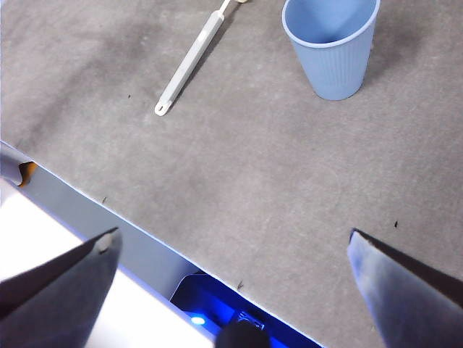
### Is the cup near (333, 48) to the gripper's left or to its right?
Right

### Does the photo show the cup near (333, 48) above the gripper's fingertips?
Yes

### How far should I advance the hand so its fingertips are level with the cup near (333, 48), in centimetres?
~17.6 cm

